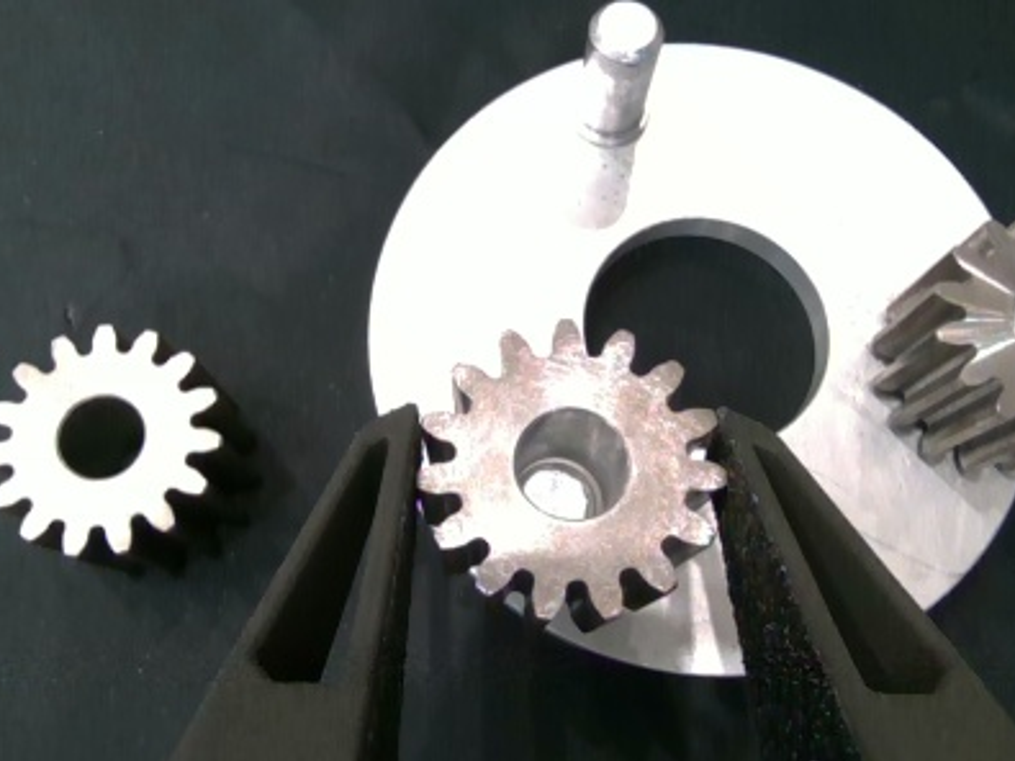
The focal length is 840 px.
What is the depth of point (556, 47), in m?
0.194
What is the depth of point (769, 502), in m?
0.098
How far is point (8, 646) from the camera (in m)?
0.158
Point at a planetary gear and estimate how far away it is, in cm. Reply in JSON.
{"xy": [558, 538], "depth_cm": 10.8}
